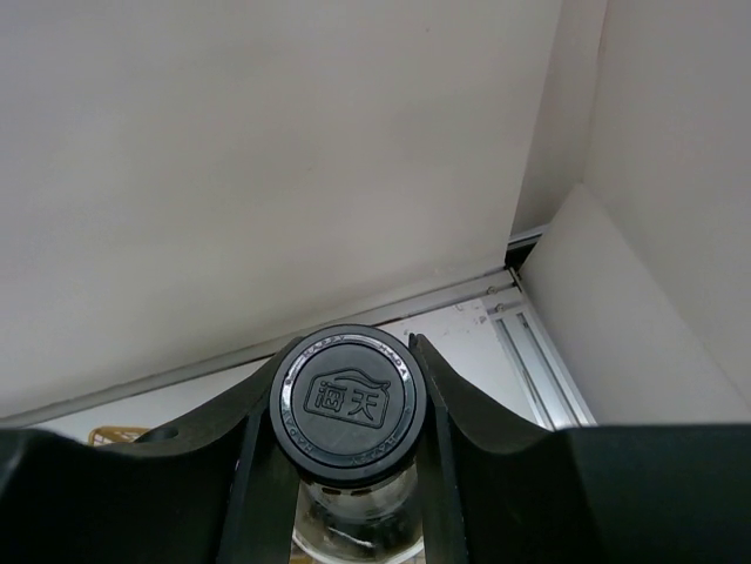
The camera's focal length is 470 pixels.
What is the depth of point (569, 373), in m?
0.586
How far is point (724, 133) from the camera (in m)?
0.312
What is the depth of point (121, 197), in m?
0.390
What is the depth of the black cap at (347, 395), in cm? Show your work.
Real size ≈ 3.5 cm
Endpoints: (347, 326), (347, 487)
Apparent size = 487 − 326 = 161 px
Distance from the camera = focal length × real size ÷ apparent size = 470 × 3.5 ÷ 161 = 10.2 cm
